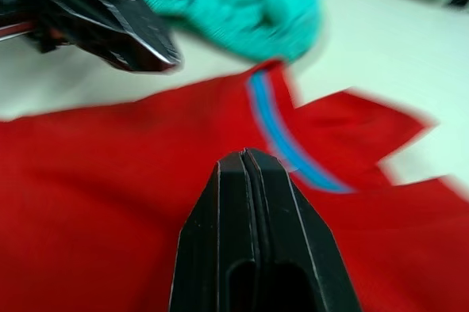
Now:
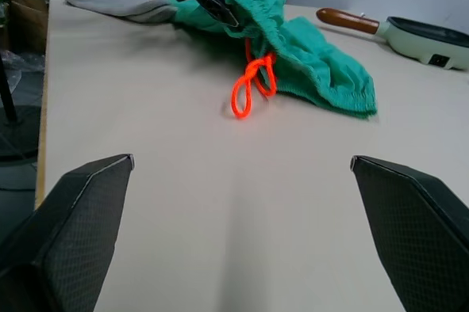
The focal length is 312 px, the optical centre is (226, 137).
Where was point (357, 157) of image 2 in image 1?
on the gripper
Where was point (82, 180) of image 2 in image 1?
on the gripper
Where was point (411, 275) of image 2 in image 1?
on the gripper
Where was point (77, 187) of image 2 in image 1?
on the gripper
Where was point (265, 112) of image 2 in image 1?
hidden
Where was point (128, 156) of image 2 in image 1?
on the gripper
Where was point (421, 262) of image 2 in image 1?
on the gripper
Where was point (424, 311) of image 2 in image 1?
on the gripper
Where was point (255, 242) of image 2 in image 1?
out of view
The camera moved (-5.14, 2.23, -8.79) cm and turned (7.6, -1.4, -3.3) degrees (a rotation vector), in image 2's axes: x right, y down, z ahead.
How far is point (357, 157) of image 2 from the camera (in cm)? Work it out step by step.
In image 1: it moves with the camera, so can't triangulate
Depth ≈ 10.3 cm
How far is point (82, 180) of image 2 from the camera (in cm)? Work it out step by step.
In image 1: it moves with the camera, so can't triangulate
Depth ≈ 7.0 cm
